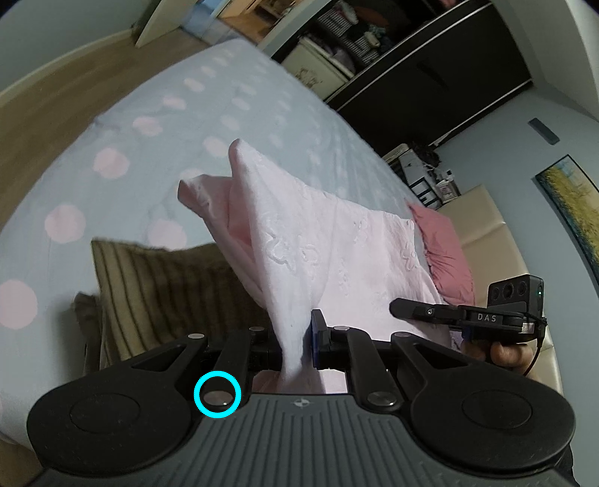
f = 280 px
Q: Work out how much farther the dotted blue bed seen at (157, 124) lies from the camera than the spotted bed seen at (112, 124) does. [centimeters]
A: 8.9 cm
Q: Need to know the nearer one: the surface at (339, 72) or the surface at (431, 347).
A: the surface at (431, 347)
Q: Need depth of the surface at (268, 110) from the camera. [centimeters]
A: 90.2 cm
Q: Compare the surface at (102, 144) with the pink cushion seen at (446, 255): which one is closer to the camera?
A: the surface at (102, 144)
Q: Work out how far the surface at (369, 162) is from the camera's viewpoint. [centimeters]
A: 148.7 cm
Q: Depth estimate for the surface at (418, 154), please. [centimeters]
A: 230.3 cm
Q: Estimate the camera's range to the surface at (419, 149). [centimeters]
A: 234.3 cm
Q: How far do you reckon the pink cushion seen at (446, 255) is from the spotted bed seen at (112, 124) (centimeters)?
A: 161.3 cm
